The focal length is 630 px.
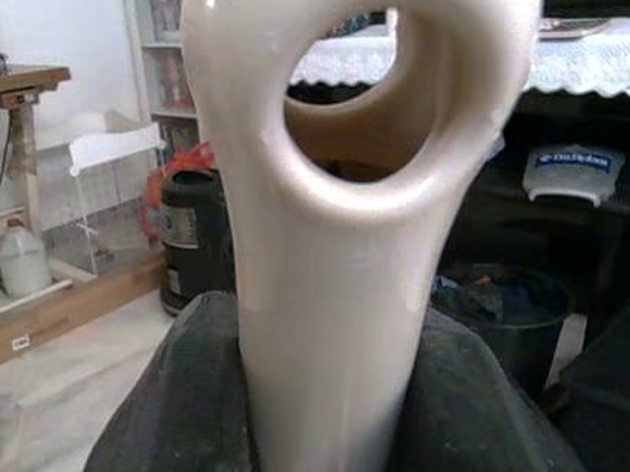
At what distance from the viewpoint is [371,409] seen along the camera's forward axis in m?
0.070

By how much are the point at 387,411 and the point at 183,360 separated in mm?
25

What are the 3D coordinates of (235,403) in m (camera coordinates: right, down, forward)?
(-0.009, 0.019, 0.069)

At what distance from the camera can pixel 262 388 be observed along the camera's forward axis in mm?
70

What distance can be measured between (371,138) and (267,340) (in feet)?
0.079

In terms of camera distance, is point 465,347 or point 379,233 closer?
point 379,233

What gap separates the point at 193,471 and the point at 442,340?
0.121 feet

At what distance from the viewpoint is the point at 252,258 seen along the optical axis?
2.50 inches

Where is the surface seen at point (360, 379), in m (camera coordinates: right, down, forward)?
(0.005, 0.015, 0.067)

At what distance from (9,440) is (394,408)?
1442 mm

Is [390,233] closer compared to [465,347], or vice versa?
[390,233]

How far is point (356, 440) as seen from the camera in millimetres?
72

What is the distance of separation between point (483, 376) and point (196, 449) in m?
0.035

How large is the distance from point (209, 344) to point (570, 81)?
1.403 m

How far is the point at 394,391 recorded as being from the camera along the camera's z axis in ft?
0.233

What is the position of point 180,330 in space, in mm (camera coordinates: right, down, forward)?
(-20, 14, 91)

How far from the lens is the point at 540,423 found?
6.9 cm

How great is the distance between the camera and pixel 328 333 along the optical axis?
0.208ft

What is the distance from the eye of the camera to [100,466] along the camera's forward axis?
0.205ft

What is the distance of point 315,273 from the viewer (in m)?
0.060

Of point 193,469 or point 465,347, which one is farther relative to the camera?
point 465,347
